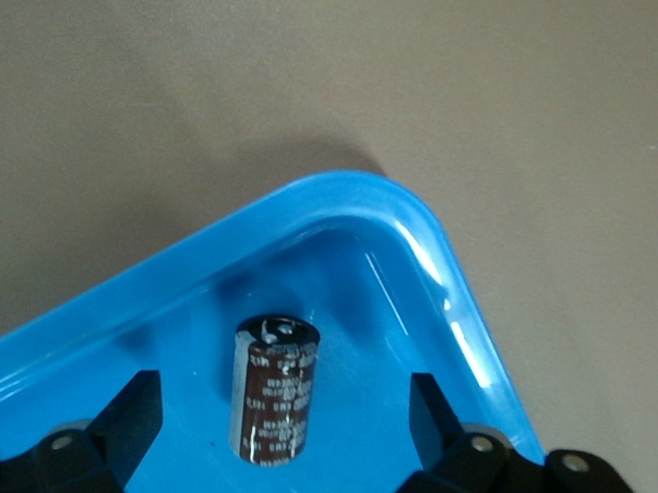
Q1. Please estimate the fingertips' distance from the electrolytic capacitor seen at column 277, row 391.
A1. Approximately 0.026 m.

